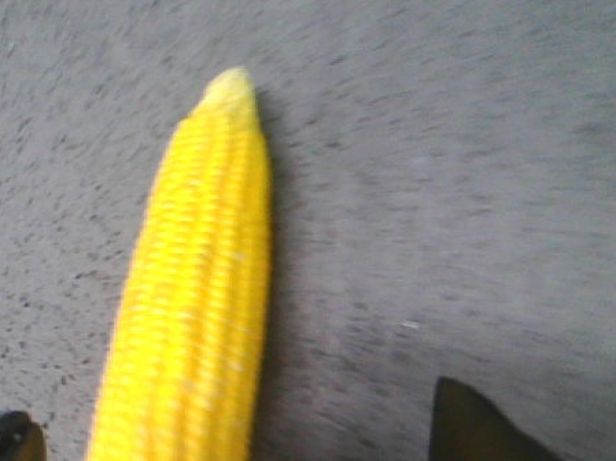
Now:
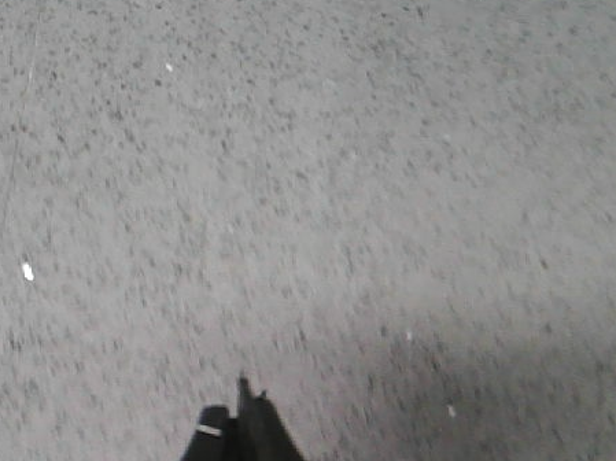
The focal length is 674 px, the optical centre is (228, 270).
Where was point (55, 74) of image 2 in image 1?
hidden
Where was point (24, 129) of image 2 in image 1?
hidden
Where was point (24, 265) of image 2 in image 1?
hidden
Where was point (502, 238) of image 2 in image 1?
out of view
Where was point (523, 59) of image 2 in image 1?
out of view
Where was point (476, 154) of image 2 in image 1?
out of view
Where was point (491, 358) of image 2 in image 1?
out of view
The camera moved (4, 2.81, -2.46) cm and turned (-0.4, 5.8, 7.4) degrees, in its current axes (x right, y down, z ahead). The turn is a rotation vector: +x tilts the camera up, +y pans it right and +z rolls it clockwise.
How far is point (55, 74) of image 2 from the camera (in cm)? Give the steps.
In image 1: hidden, so can't triangulate
Estimated depth: about 30.9 cm
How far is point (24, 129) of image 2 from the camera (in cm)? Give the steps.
In image 1: hidden, so can't triangulate
Estimated depth: about 29.9 cm
